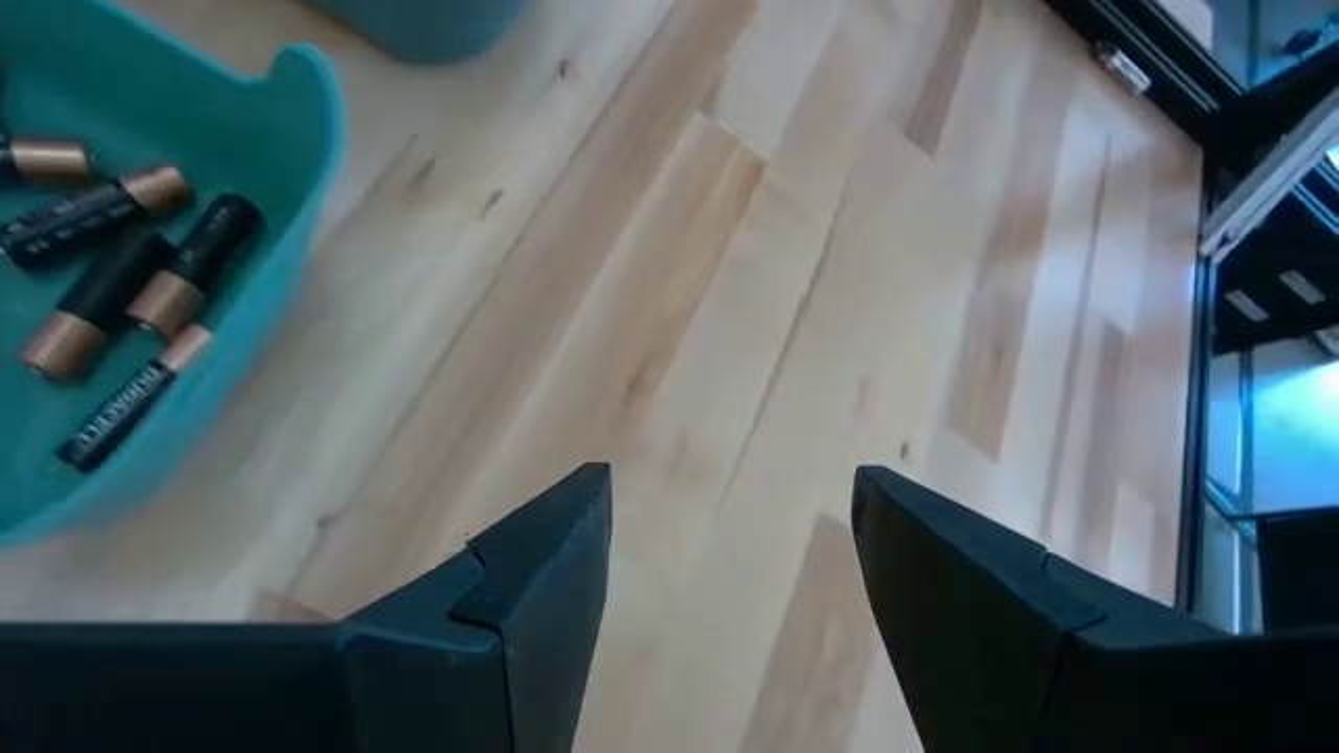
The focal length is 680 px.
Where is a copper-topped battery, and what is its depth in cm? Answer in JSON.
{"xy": [170, 302], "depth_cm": 19.8}
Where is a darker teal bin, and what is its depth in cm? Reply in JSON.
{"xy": [425, 30], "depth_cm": 24.1}
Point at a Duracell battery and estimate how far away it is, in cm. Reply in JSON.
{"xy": [86, 450], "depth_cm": 18.0}
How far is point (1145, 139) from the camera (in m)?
0.506
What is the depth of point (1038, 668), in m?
0.061
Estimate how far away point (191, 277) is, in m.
0.201
